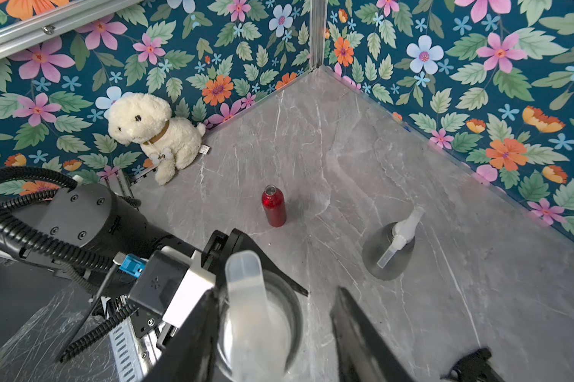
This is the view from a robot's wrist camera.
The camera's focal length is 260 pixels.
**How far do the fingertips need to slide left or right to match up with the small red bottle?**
Right: 0.7 centimeters

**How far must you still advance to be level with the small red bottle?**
36.9 centimeters

